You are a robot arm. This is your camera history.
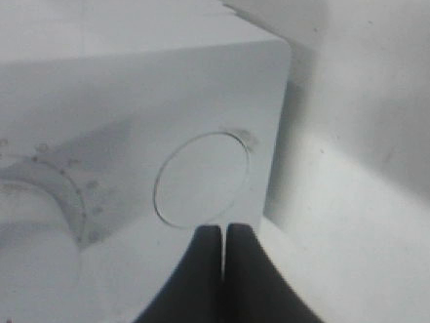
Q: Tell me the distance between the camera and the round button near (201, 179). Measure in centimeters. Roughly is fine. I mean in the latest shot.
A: 16
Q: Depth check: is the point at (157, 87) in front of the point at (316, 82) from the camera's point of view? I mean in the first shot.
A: yes
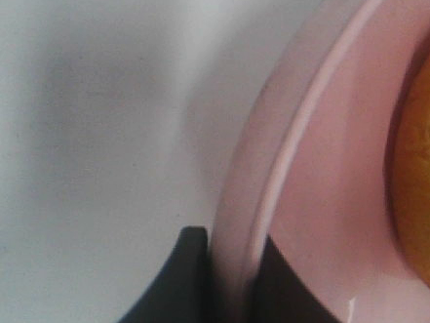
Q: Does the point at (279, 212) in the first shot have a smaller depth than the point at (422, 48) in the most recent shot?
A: no
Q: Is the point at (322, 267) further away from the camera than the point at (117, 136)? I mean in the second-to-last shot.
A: yes
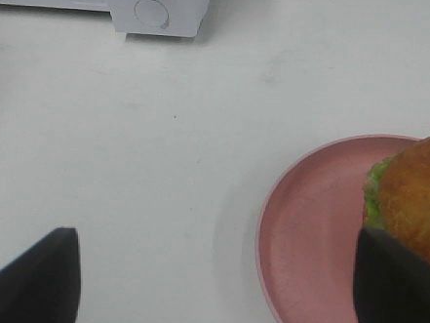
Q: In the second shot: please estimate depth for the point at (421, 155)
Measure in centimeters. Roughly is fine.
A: 14
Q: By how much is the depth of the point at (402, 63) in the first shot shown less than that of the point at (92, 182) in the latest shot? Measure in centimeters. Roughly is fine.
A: 29
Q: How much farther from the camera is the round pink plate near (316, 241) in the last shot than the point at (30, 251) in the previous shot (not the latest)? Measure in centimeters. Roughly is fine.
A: 22
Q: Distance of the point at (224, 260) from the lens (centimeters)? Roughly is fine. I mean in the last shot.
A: 38
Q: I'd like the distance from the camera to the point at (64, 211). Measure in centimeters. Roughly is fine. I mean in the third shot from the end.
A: 13
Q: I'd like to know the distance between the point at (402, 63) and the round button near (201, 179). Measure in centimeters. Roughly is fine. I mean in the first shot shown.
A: 7
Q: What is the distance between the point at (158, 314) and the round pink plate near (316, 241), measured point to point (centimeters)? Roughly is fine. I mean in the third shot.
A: 13
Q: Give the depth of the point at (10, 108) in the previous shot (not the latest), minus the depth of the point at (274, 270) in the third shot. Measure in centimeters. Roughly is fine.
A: -21
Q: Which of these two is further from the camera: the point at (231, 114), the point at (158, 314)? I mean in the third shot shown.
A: point at (231, 114)
